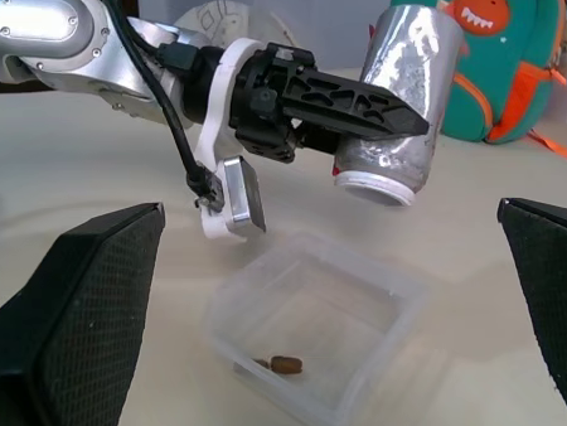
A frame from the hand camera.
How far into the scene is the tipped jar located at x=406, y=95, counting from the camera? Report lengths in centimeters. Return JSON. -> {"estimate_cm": 26.3}
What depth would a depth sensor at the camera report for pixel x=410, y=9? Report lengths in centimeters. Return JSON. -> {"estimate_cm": 27.5}
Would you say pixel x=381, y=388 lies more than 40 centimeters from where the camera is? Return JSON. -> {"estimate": false}
